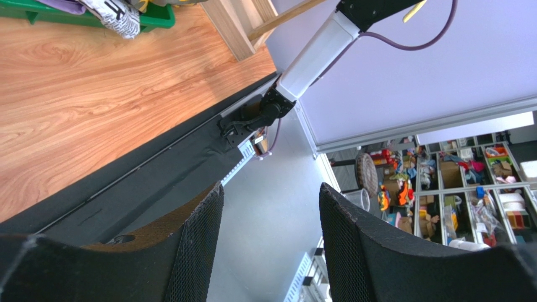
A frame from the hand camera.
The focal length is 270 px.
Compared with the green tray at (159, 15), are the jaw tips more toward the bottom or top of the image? Bottom
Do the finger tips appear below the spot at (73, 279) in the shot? No
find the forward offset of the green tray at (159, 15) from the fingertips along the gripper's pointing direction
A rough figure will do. 40cm
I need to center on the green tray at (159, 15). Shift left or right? Left
